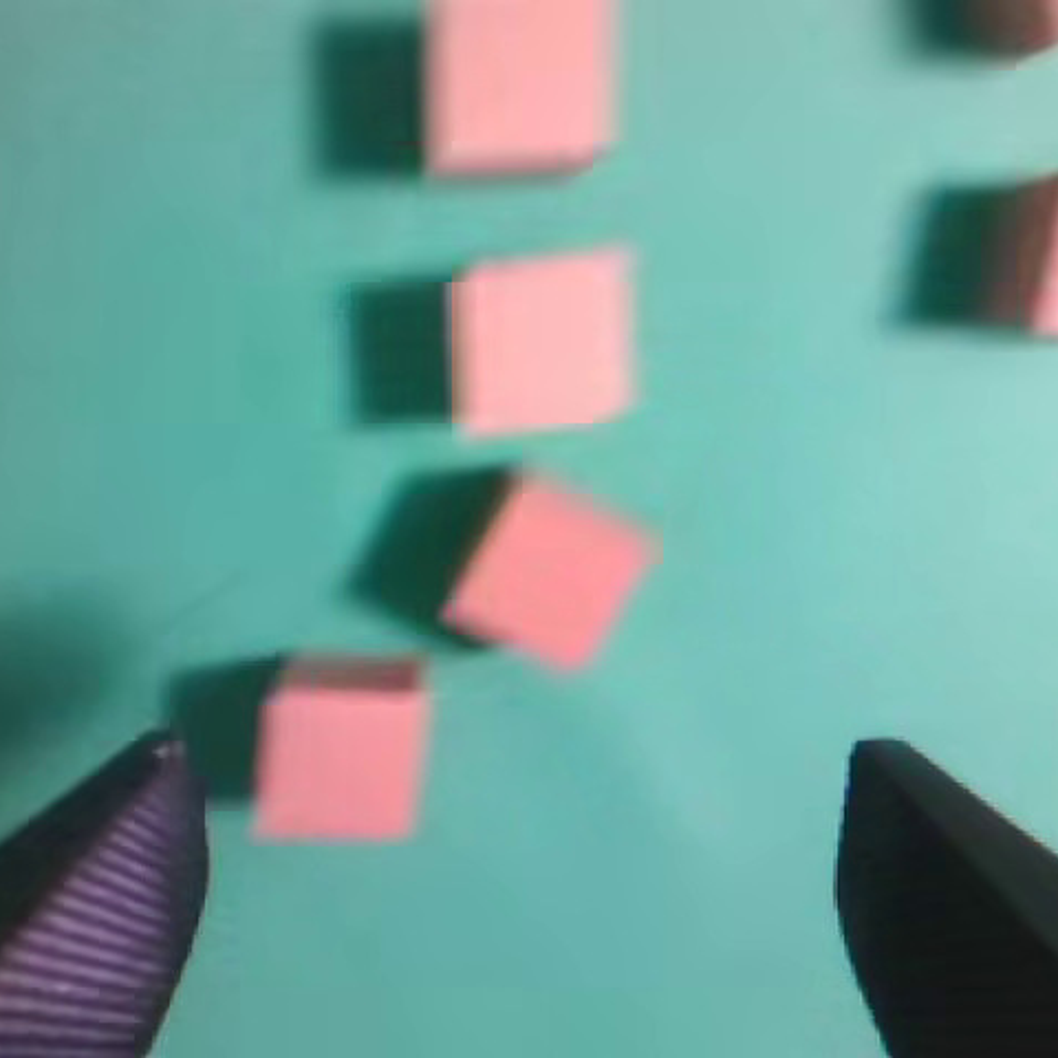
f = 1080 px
1. Would the shaded cube at (x=342, y=737) go between two walls 0.045 m apart?
Yes.
